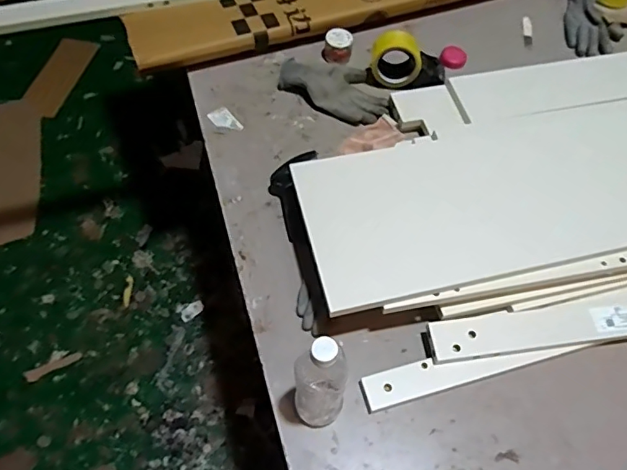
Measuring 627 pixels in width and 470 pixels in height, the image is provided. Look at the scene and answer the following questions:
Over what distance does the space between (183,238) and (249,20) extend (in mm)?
868

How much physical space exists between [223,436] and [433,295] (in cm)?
93.9

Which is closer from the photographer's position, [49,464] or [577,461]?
[577,461]

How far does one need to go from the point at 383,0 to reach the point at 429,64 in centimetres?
19.4

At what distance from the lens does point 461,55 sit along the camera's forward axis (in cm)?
106.3

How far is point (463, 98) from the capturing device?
941 millimetres

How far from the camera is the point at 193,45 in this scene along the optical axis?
1.011 meters

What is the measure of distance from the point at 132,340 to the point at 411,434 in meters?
1.104

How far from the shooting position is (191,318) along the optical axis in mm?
1573

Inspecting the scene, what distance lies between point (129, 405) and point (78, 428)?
146 millimetres

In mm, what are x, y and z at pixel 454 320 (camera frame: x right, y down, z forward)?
(210, 128, 720)

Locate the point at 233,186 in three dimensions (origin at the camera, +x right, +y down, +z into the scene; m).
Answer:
(-0.138, -0.083, 0.892)

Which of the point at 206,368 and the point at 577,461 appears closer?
the point at 577,461

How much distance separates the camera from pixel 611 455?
63.9cm

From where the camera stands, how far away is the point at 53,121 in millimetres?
1955

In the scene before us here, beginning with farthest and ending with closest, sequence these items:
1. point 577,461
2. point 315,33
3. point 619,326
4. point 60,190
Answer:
point 60,190
point 315,33
point 619,326
point 577,461

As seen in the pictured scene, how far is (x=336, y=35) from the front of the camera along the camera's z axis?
3.425 feet

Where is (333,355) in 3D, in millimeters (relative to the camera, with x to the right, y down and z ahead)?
(21, 129, 521)

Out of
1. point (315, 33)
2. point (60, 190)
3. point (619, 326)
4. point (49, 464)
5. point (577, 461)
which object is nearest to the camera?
point (577, 461)

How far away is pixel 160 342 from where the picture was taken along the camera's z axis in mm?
1528

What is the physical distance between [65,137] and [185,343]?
95.6cm

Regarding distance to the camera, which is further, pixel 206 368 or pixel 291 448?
pixel 206 368

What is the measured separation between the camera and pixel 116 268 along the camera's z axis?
1.658 m
